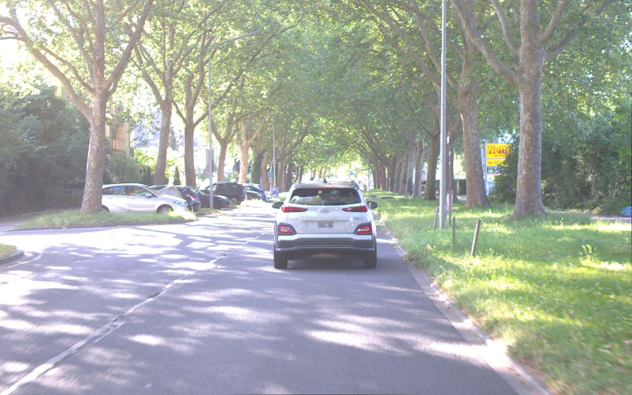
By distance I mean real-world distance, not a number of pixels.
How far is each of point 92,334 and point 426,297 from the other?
5.19 m

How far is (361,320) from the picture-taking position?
12189mm

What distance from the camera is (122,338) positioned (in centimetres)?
1082

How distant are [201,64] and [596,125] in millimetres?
23833

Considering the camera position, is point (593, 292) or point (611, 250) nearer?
point (593, 292)

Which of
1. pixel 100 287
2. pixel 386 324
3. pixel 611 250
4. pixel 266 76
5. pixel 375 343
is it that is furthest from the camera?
pixel 266 76

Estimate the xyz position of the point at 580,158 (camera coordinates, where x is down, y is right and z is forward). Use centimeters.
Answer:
(-175, 1347, 5695)

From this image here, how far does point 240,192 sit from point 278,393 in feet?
227

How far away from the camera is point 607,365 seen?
8.25 meters

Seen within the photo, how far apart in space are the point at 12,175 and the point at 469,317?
1546 inches

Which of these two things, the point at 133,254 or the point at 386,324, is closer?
the point at 386,324

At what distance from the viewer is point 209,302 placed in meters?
14.0

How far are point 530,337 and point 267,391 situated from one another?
276cm

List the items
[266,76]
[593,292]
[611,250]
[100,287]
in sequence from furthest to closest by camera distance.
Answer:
1. [266,76]
2. [611,250]
3. [100,287]
4. [593,292]

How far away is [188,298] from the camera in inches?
571

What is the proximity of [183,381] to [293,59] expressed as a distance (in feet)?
214

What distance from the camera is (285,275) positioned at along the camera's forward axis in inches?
713

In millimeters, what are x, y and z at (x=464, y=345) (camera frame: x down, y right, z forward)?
(1400, 1395, 10463)

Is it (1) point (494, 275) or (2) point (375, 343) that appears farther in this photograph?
(1) point (494, 275)

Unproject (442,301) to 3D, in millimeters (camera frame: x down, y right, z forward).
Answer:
(1368, 1637, 14397)

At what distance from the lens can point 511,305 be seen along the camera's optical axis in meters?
12.1

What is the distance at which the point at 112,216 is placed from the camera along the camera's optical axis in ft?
134

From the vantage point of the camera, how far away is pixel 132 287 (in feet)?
53.2
